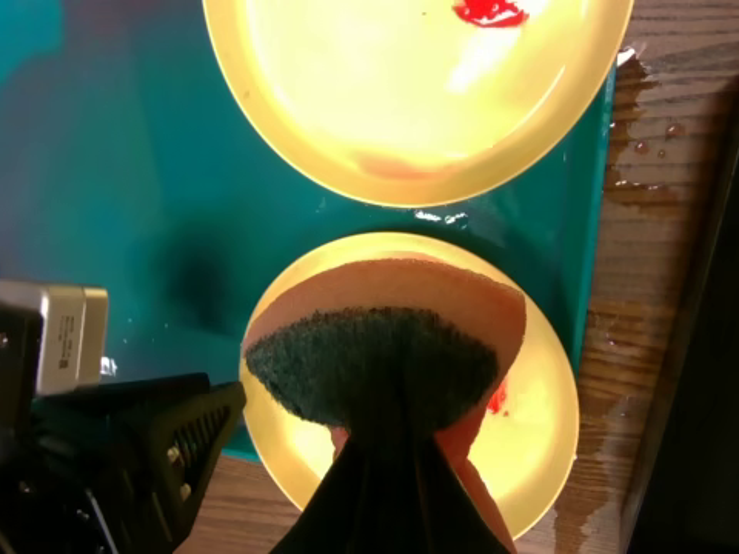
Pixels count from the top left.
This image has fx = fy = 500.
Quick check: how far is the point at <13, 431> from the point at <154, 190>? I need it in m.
roughly 0.167 metres

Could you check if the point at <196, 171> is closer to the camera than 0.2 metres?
no

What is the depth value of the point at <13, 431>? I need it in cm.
roughly 18.7 centimetres

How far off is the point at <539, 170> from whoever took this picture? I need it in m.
roughly 0.236 metres

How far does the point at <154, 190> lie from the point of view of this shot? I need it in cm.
roughly 31.2 centimetres

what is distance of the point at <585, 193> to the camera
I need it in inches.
roughly 8.9 inches

